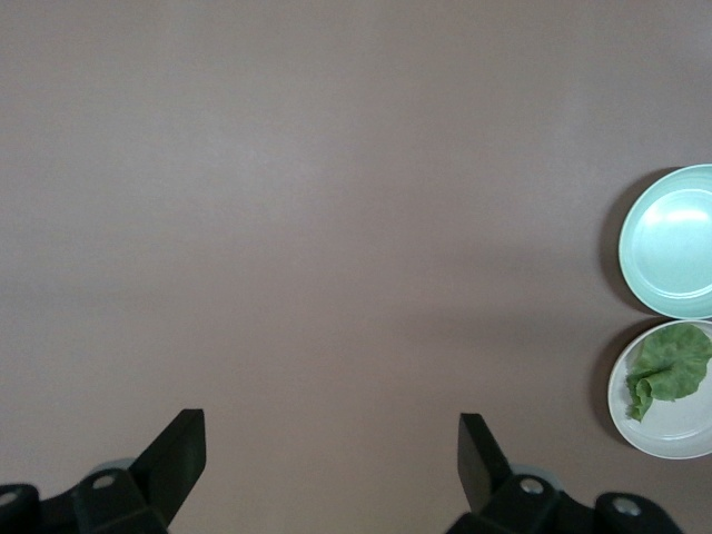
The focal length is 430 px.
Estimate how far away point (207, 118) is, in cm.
56.5
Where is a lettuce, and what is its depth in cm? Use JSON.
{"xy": [669, 369], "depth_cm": 57.8}
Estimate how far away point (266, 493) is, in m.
0.64
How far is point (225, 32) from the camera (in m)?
0.55
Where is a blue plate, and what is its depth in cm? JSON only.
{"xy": [665, 234], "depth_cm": 55.9}
